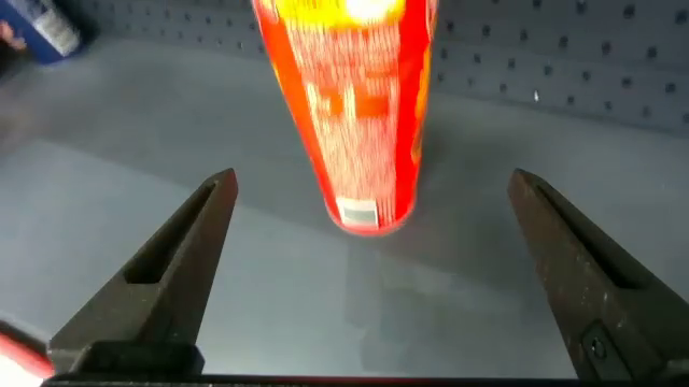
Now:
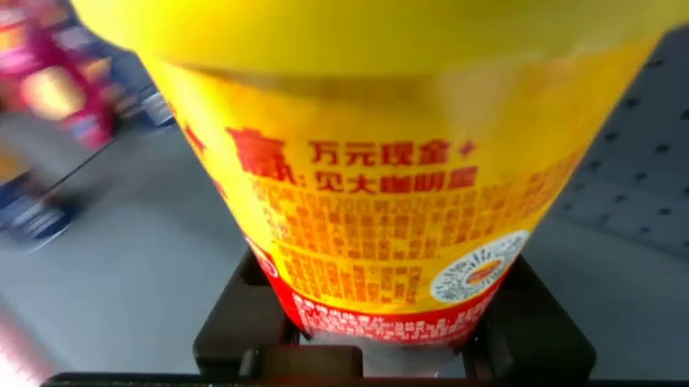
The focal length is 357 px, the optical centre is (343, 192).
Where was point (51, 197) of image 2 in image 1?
out of view
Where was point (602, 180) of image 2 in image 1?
[490, 48]
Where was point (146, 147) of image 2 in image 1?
[41, 86]
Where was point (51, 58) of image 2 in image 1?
out of view
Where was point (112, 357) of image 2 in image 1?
[37, 285]
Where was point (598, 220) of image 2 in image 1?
[493, 93]
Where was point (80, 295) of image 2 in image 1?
out of view
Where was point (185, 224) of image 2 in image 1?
[98, 153]
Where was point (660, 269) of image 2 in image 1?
[544, 126]
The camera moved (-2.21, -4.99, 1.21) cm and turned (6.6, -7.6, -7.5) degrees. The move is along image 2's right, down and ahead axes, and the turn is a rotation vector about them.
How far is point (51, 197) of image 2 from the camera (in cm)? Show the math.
In image 1: out of view, so can't triangulate
Depth ≈ 33.0 cm
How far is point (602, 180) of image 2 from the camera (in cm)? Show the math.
In image 1: (490, 48)
Lens distortion: small
With the camera's turn undone = (490, 48) rotated by (-6.6, 7.6, 7.5) degrees = (558, 110)
Shift in y = 110 - 180 = -70 px
Pixels from centre = 110 - 192 = -82 px
Depth = (focal length * move down - pixels from centre * move ahead) / shift = (357 * (-4.99) - (-82) * 1.21) / (-70) = (-1781.43 - (-99.22)) / (-70) = -1682.21 / (-70) = 24.0 cm
